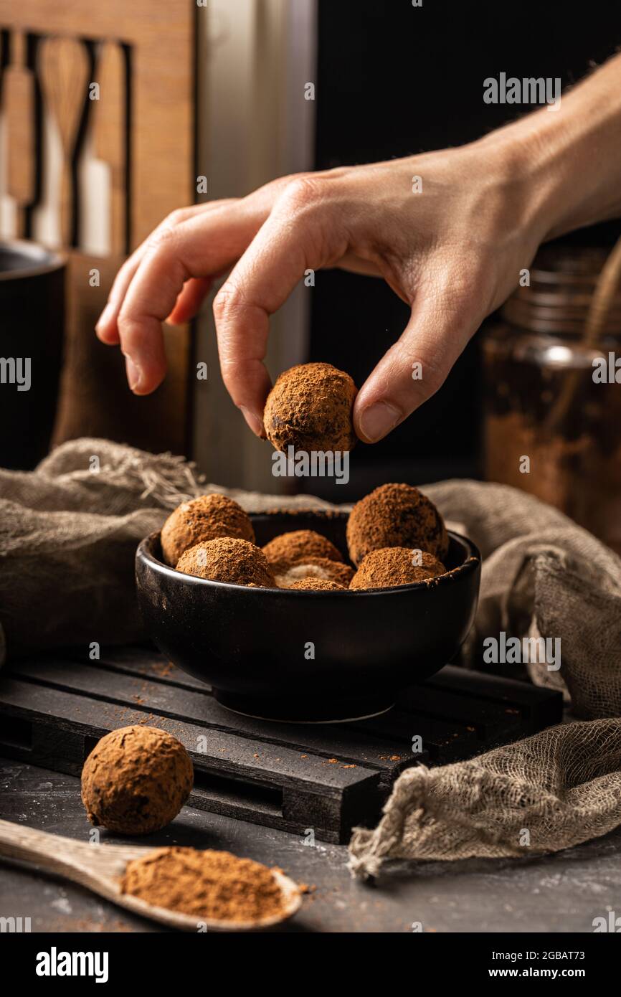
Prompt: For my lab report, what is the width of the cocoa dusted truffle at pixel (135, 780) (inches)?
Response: 1.4 inches, roughly.

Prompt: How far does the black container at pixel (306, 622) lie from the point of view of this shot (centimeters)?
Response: 66.3 centimeters, roughly.

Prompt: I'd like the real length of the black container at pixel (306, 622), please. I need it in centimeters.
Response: 11.1 centimeters, roughly.

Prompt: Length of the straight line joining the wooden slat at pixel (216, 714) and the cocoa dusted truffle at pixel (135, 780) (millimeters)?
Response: About 77 millimeters, straight-line.

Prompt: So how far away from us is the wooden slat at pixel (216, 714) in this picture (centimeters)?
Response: Roughly 70.4 centimeters from the viewpoint.

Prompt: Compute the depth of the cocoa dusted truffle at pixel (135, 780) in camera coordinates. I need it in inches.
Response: Estimated at 24.9 inches.

